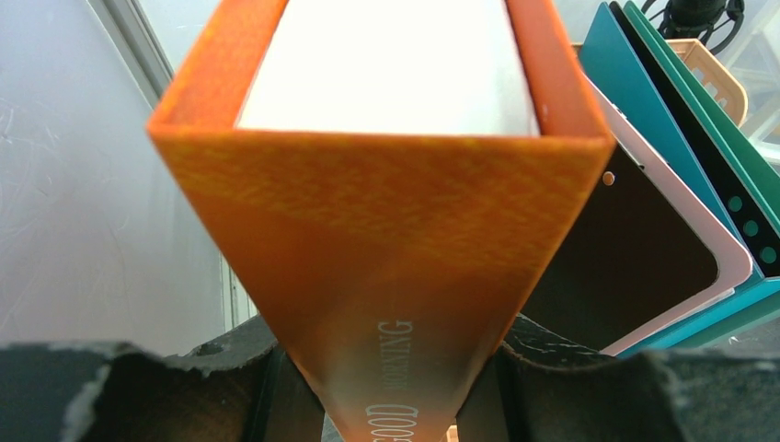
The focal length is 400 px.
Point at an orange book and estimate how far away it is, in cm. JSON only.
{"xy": [388, 234], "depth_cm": 5.3}
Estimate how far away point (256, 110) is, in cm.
6.1
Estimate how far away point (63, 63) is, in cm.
28.2
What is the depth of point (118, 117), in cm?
34.9
